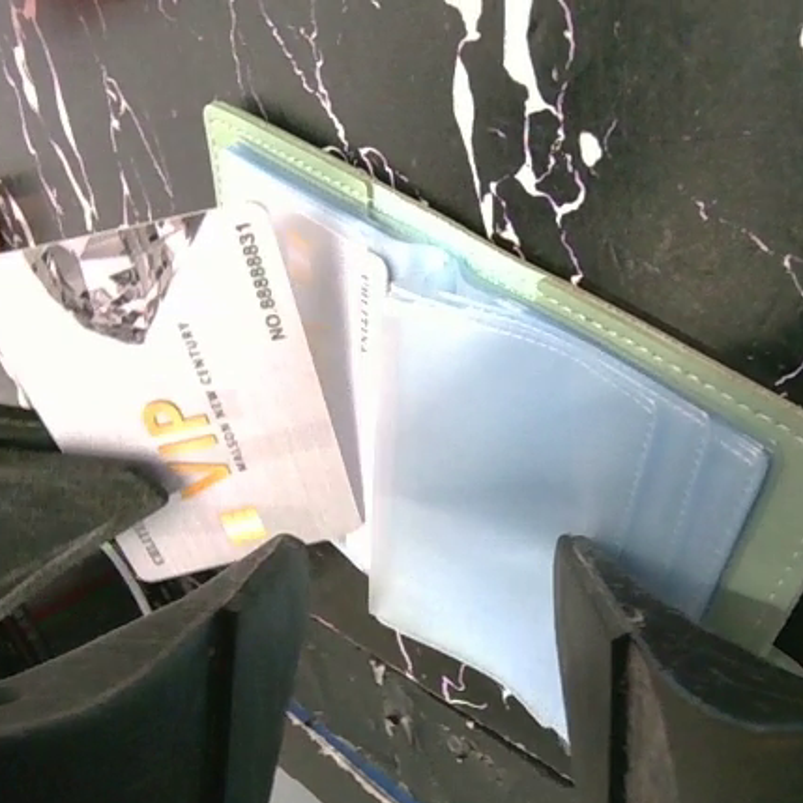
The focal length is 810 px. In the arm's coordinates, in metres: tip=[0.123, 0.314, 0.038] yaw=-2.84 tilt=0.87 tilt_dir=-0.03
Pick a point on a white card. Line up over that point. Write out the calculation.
White card: at (137, 317)
Going straight down, the gripper lands at: (489, 514)
Gap right in the image ≈ -0.053 m
Gap up in the image ≈ 0.036 m
Image right, in the arm's axes = (cos(yaw), sin(yaw)) = (cos(-2.84), sin(-2.84)) = (-0.955, -0.297)
Image up, in the arm's axes = (-sin(yaw), cos(yaw)) = (0.297, -0.955)
Move = gap right · image right + gap up · image up = -0.053 · (-0.955, -0.297) + 0.036 · (0.297, -0.955) = (0.061, -0.019) m
Goal = tip + move = (0.123, 0.314) + (0.061, -0.019) = (0.184, 0.295) m
Length of the move = √(0.061² + (-0.019)²) = 0.064 m
Lined up before moving (within 0.02 m)? 0.064 ≥ 0.02, so no
